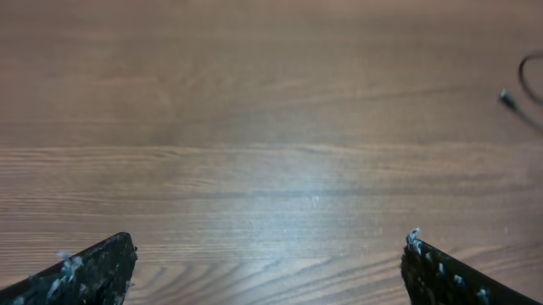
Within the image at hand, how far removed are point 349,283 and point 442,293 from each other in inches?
12.04

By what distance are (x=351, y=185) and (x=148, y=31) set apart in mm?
420

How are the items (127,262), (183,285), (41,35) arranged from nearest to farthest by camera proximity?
1. (127,262)
2. (183,285)
3. (41,35)

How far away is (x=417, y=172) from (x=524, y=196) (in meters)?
0.18

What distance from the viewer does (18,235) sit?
0.33 metres

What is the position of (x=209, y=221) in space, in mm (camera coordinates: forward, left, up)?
(359, 82, -89)

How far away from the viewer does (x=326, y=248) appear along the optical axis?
36.3 centimetres

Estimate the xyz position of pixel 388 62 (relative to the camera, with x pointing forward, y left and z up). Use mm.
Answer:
(507, -213, 169)

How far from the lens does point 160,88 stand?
42.7cm

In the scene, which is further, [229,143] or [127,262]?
[229,143]

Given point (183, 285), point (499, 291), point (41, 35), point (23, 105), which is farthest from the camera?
point (41, 35)

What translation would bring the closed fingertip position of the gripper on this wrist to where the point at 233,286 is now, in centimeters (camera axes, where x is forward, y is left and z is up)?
(23.7, 4.6, -12.8)

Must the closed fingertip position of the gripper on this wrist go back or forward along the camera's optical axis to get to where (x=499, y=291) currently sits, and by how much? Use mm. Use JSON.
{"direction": "back", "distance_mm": 35}

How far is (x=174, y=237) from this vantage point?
0.35 meters

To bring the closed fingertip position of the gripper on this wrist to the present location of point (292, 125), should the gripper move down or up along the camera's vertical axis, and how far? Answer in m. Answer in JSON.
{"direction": "up", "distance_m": 0.077}

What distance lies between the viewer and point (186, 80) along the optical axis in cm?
43.8

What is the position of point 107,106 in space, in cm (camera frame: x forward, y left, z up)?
(40.5, 24.5, 7.0)

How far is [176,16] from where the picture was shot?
0.49 meters

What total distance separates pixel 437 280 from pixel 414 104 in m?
0.46

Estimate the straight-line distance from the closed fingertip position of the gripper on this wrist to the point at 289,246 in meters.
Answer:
0.28

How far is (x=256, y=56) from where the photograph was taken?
18.67 inches

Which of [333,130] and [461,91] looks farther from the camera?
[461,91]

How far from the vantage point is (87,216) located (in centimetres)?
34.3

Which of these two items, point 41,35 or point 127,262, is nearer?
point 127,262

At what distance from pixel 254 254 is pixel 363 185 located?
18.5 centimetres

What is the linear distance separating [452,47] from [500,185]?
28.7 cm

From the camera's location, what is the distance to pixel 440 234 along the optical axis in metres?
0.39
